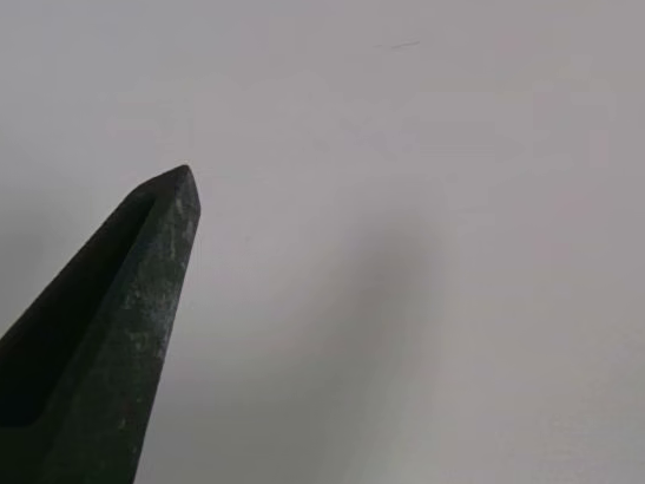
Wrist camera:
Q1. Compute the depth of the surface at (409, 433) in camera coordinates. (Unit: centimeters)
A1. 20.6 cm

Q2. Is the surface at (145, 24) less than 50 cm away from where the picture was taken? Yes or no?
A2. yes

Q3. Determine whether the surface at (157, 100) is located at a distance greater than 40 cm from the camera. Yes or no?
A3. no

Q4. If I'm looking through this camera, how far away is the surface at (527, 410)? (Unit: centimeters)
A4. 20.6 cm

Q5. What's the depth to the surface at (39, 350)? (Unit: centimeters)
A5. 8.8 cm

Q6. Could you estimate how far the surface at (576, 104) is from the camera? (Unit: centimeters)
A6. 23.1 cm

